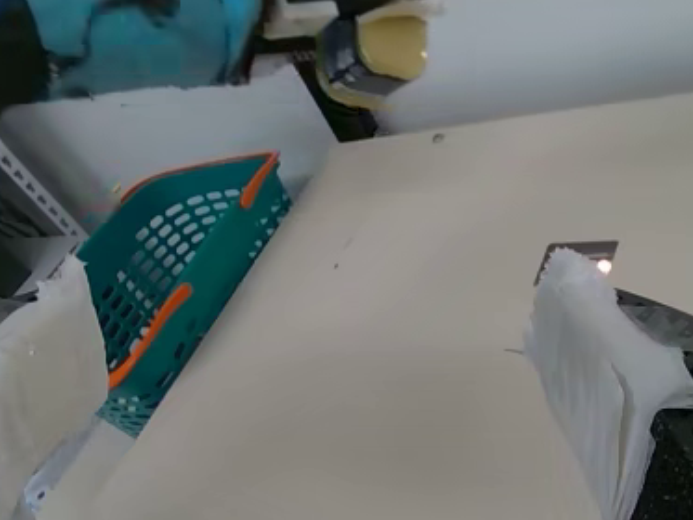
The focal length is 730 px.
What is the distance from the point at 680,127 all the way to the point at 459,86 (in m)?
0.277

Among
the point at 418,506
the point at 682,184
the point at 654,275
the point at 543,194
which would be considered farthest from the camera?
the point at 543,194

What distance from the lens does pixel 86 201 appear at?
1505 mm

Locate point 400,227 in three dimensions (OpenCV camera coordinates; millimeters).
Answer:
(56, -33, 767)

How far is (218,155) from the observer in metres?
1.180

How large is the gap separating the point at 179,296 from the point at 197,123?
45.4cm

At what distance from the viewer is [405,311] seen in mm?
670

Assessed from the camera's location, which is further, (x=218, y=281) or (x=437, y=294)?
(x=218, y=281)

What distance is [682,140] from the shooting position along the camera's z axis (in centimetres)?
65.3

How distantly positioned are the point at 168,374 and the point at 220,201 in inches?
13.55

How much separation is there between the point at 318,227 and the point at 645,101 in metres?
0.369

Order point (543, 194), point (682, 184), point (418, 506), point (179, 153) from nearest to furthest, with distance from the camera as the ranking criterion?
point (418, 506)
point (682, 184)
point (543, 194)
point (179, 153)

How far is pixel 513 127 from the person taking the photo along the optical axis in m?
0.800

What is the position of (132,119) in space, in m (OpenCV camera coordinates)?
(-0.350, -0.228, 1.217)

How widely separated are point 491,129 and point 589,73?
0.116 meters

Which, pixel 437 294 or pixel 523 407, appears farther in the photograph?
pixel 437 294

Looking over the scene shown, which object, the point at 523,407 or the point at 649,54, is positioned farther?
the point at 649,54

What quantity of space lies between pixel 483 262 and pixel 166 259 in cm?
54.9

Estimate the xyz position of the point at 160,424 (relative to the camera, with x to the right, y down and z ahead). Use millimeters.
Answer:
(-187, 166, 727)

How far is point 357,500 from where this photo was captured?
54.4cm

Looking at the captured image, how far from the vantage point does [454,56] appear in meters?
0.842

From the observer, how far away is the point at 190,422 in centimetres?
70.4

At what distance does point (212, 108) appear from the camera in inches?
43.40
